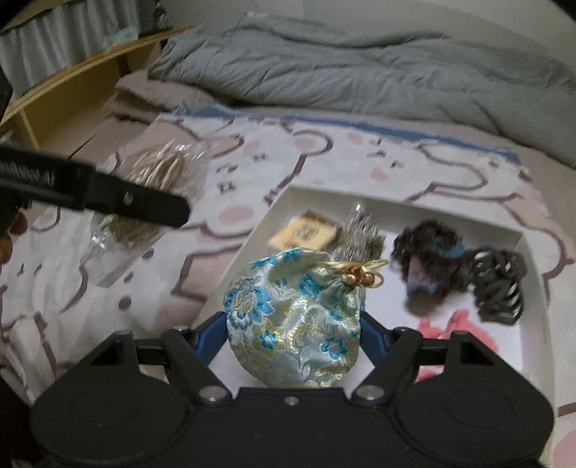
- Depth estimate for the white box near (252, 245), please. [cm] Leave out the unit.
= 28.1
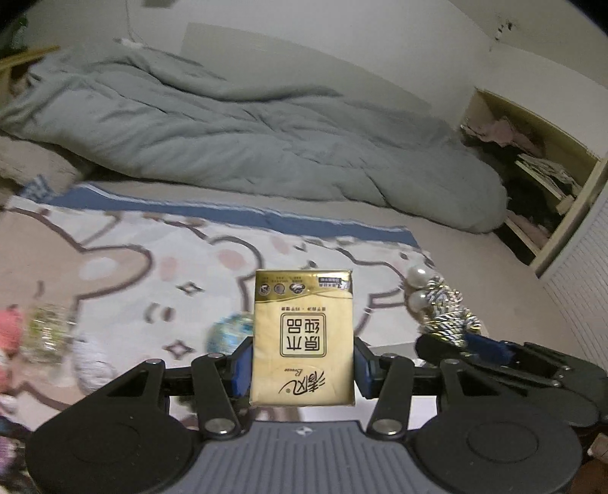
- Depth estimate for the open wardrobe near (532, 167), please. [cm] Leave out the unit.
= 90.5
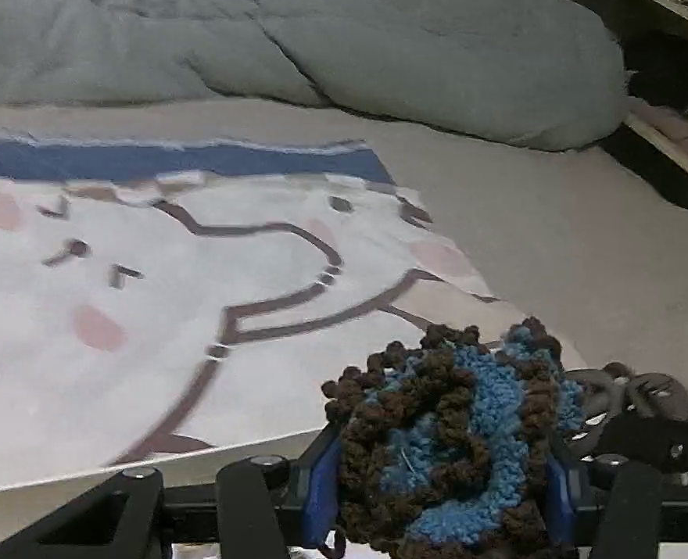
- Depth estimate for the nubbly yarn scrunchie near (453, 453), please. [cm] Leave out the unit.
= 12.6
